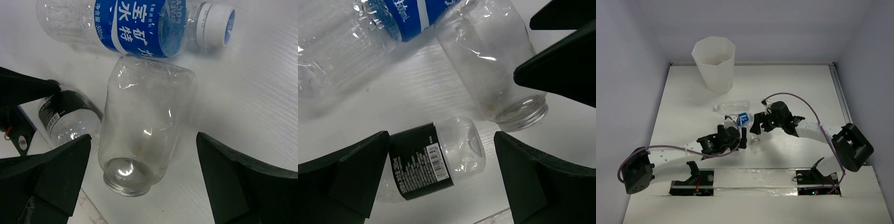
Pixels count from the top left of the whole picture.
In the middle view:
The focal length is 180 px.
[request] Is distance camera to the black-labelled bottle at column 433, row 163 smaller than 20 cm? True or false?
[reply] true
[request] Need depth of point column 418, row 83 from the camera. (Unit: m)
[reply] ~0.200 m
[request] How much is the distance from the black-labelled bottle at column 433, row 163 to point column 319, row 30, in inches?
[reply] ~6.6 in
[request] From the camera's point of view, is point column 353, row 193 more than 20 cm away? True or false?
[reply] false
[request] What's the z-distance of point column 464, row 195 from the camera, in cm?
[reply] ~22.1 cm
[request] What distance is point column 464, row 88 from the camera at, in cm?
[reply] ~21.4 cm
